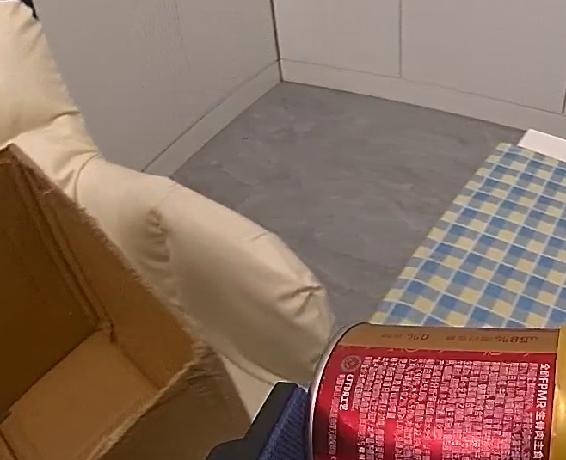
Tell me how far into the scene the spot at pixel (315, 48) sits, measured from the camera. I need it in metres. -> 1.55 m
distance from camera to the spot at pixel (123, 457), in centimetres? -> 19 cm
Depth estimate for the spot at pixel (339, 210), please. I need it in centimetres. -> 121 cm
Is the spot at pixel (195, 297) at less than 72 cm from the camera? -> yep
